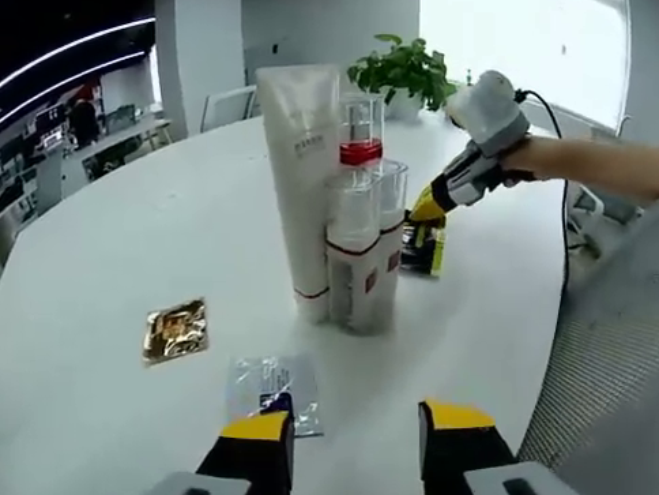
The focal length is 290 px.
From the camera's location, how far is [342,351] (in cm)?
20.6

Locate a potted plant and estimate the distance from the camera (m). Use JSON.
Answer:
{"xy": [403, 71], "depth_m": 0.793}

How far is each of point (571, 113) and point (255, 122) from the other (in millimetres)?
2098

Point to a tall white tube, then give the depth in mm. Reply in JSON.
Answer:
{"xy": [301, 179], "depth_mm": 159}

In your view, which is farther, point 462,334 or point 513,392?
point 462,334

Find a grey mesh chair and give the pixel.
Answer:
(648,368)

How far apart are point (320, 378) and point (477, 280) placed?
0.181 metres

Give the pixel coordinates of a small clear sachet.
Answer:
(271, 389)

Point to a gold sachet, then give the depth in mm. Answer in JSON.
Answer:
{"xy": [176, 327], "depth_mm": 228}

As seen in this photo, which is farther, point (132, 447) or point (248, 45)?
point (248, 45)

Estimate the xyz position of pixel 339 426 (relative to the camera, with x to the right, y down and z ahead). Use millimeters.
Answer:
(5, 112, 157)

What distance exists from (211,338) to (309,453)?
0.125 metres

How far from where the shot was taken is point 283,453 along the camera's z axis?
72 mm

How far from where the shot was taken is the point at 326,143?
0.540ft

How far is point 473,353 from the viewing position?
19.2 cm

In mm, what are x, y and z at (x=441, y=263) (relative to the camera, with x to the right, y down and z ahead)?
(116, 16, 282)

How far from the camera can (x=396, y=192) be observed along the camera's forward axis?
178 mm

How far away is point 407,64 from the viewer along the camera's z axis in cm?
78.5

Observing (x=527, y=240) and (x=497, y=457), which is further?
(x=527, y=240)

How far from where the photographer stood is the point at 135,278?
0.947 ft

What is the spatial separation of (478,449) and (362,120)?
0.192 m

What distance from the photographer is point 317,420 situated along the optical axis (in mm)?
161
